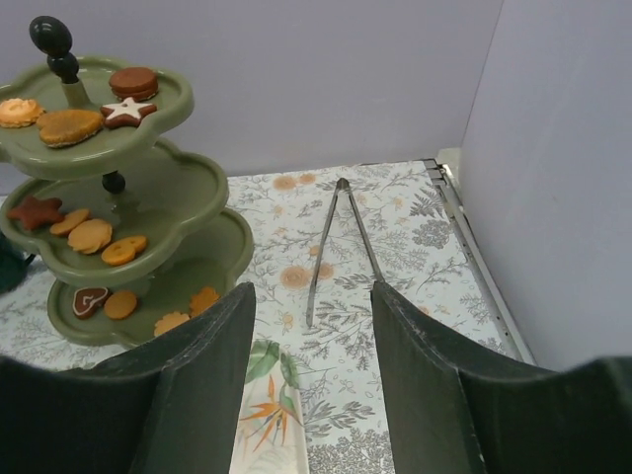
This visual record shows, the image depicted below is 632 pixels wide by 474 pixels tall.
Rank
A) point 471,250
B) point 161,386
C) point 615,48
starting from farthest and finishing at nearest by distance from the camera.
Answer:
point 471,250 → point 615,48 → point 161,386

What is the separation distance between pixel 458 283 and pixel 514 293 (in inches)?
3.01

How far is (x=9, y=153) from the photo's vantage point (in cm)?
30.4

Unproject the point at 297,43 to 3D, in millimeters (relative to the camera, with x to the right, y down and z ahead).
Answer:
(-26, -276, 539)

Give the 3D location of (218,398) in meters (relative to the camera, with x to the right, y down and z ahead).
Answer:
(-0.024, 0.039, 0.095)

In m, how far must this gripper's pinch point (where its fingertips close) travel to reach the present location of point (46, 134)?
0.300

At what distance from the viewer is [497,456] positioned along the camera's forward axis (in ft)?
0.174

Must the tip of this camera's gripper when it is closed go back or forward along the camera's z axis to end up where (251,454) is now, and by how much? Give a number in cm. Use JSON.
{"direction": "forward", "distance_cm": 23.8}

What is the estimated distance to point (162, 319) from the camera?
490mm

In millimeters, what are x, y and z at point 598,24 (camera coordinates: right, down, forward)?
(266, -204, 362)

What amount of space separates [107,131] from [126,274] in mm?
131

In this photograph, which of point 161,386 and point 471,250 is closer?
point 161,386

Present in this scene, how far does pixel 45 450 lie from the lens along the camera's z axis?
4.1 centimetres

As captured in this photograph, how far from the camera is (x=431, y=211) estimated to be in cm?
61.3

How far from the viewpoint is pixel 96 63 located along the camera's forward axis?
0.418 metres

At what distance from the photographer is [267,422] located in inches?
16.07

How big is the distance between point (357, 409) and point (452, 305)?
7.21 inches

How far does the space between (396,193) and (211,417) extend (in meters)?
0.592

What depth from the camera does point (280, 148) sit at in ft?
2.189

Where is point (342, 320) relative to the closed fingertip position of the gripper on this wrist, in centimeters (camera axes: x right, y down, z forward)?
(3.4, 8.1, 34.2)

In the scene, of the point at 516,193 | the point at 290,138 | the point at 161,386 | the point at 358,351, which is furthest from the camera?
the point at 290,138

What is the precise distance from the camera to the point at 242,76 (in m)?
0.564

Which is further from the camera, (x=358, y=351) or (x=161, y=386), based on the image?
(x=358, y=351)

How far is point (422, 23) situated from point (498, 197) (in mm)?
267

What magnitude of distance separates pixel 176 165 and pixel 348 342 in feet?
1.014

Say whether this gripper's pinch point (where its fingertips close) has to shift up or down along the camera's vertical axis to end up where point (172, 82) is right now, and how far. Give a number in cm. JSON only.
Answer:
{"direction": "up", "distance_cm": 18.4}

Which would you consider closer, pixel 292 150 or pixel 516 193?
pixel 516 193
